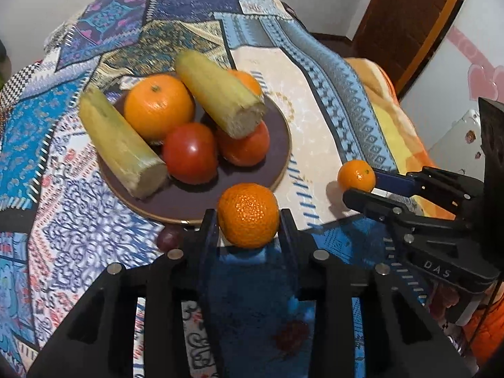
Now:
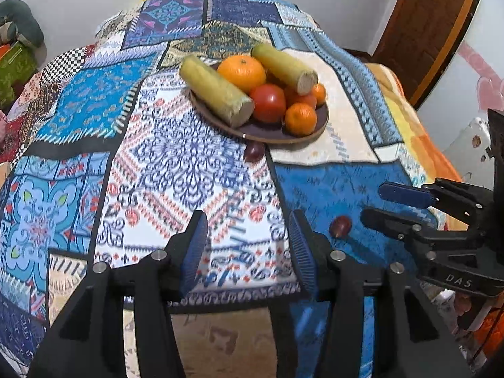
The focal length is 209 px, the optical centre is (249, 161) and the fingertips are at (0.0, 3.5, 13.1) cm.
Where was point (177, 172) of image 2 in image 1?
[85, 268]
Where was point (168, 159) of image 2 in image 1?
[75, 248]
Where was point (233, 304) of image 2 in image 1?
out of view
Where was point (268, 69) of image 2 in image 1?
[194, 95]
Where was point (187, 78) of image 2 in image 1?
[85, 124]
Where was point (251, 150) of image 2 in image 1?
[165, 237]
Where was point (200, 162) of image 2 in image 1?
[107, 254]
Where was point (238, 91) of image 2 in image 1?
[138, 149]
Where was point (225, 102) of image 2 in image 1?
[120, 169]
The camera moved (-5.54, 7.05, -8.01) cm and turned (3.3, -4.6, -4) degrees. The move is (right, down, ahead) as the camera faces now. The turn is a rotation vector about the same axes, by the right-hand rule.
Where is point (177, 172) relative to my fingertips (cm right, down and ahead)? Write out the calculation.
Same point in image 1: (85, 268)
Lens distortion: too large to triangulate
Estimated depth ~ 19.5 cm
Right of the camera ~ -7.0 cm
Down from the camera ~ 1.0 cm
From the fingertips = (right, down, depth) - fingertips = (-7.0, 1.0, 19.5) - (0.0, 3.5, 13.1) = (-7.0, -2.5, 6.4) cm
Is that point where the fingertips would close? no
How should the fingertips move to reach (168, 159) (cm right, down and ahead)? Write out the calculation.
Same point in image 1: (75, 248)
Lens distortion: too large to triangulate
Estimated depth ~ 20.2 cm
Right of the camera ~ -8.2 cm
Down from the camera ~ -0.2 cm
From the fingertips = (right, down, depth) - fingertips = (-8.2, -0.2, 20.2) - (0.0, 3.5, 13.1) = (-8.2, -3.7, 7.1) cm
Is that point where the fingertips would close? no
